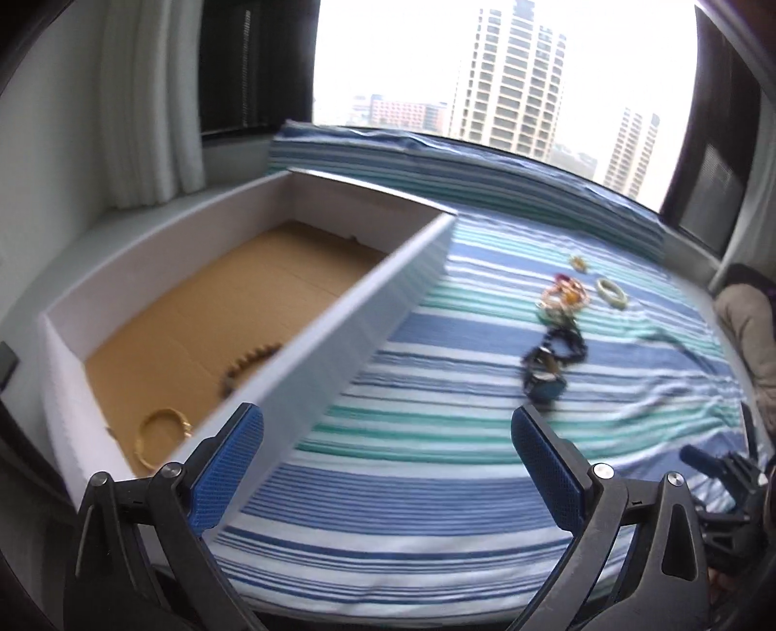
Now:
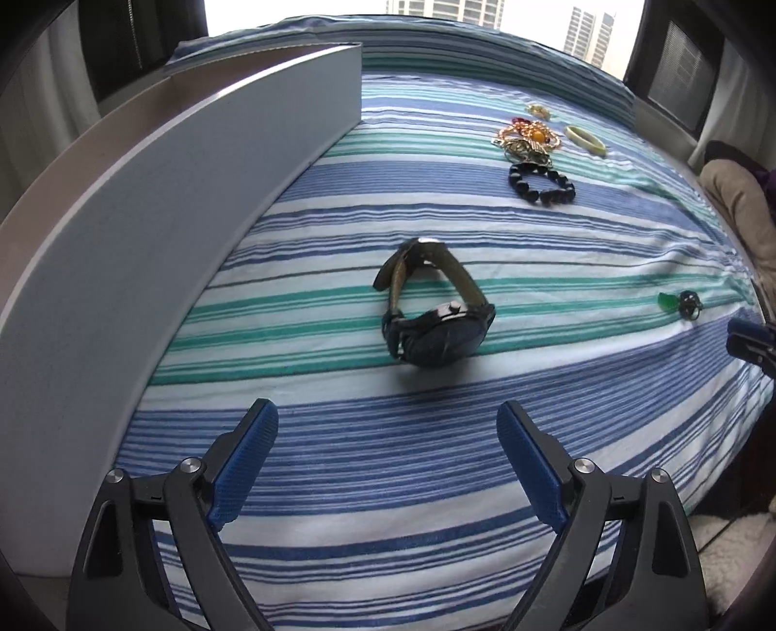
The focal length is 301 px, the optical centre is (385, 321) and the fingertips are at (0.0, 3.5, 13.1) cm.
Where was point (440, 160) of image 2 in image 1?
[499, 323]
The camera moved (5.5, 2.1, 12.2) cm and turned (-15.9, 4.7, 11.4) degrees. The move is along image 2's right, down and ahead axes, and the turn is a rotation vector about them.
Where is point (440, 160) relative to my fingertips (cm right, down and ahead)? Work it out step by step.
In image 1: (499, 323)
Lens distortion: too large to triangulate
Estimated depth: about 24.4 cm
Right of the camera: about 5.0 cm
Down from the camera: about -14.7 cm
From the fingertips = (right, down, depth) - fingertips = (5.0, -14.7, 24.4) - (0.0, 3.5, 13.1) = (5.0, -18.2, 11.3) cm
Between the fingers? no
